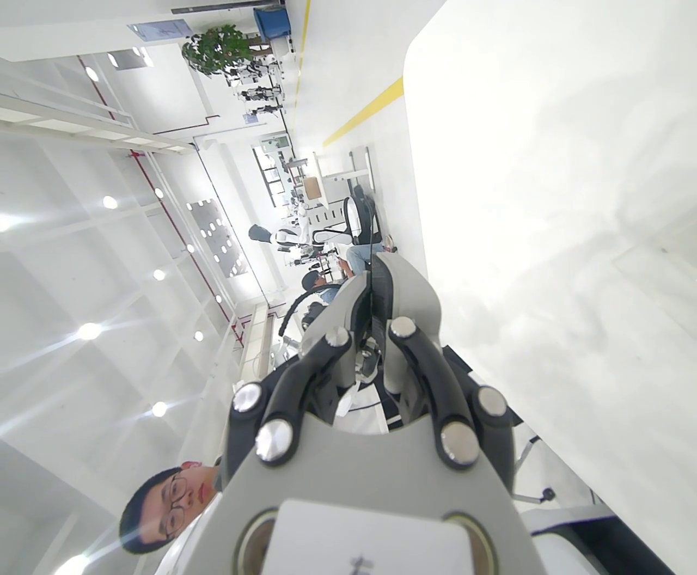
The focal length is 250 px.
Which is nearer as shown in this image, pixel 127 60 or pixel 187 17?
pixel 187 17

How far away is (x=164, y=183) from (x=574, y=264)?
25.206 ft

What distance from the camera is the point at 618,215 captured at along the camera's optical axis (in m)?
0.195

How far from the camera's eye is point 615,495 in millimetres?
269

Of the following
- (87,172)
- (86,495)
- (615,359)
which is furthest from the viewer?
(87,172)

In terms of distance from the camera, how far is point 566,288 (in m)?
0.256

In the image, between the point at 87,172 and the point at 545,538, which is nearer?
the point at 545,538

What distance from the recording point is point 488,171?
0.308 metres

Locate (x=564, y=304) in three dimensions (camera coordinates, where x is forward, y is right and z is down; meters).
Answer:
(0.263, 0.211, 0.038)

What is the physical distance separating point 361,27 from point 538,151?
2503mm

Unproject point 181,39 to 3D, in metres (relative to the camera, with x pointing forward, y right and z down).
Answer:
(3.943, -3.059, -3.729)

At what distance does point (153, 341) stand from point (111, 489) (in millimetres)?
2063

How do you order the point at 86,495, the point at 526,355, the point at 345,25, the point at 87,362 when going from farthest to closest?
1. the point at 87,362
2. the point at 86,495
3. the point at 345,25
4. the point at 526,355

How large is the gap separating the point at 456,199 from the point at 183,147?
24.804ft

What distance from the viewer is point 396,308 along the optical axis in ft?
0.334

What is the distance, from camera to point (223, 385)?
5.512 meters

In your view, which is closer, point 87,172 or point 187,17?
point 187,17

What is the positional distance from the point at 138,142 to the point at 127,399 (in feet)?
16.162

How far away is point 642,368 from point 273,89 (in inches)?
270.95

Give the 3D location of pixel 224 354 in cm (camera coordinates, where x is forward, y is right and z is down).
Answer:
(586.8, -351.8, 207.2)

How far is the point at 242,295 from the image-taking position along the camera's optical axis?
6825 millimetres

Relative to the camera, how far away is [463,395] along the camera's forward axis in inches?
2.62

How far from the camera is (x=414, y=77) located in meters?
0.399
